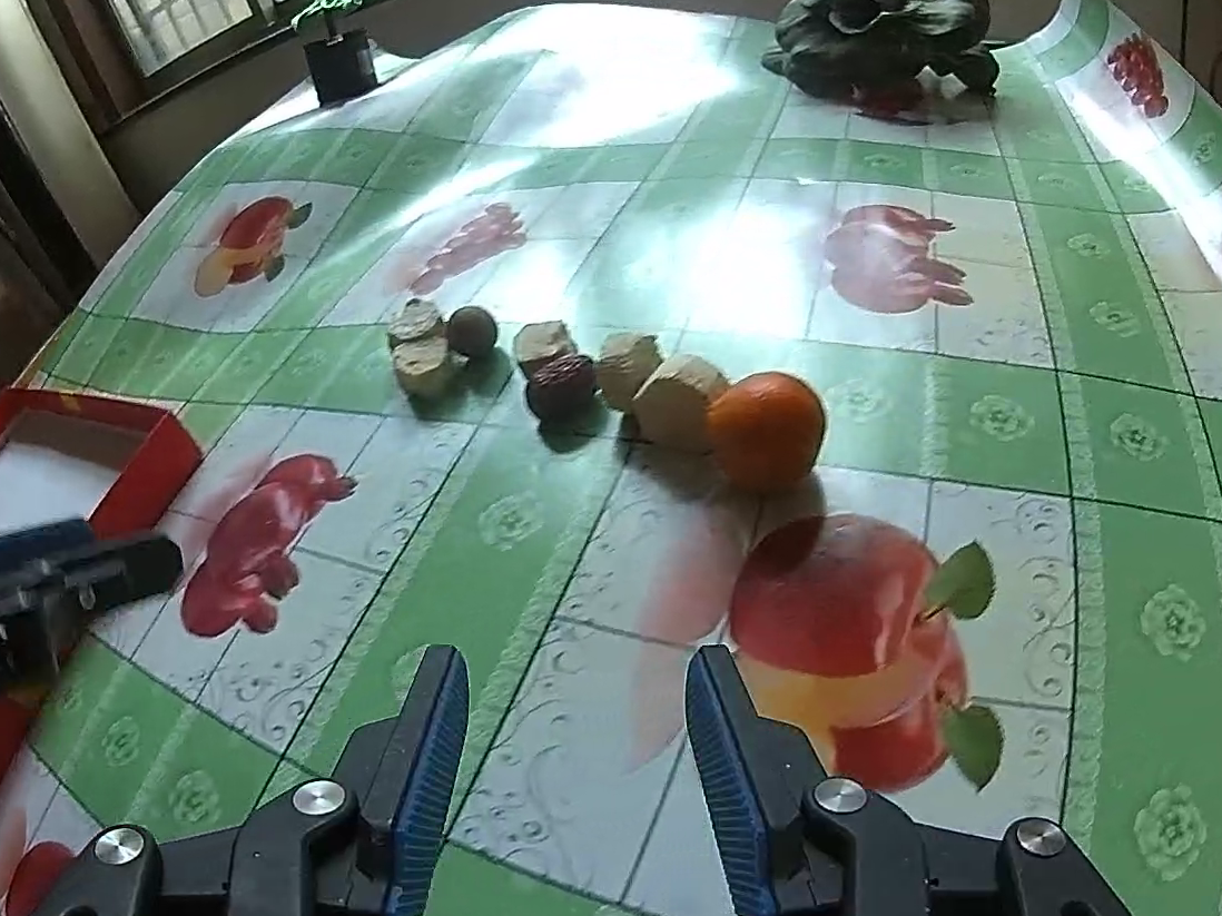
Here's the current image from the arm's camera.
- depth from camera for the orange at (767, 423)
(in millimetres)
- Looks like 180 millimetres.
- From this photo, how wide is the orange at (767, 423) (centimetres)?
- About 3.4 centimetres across.
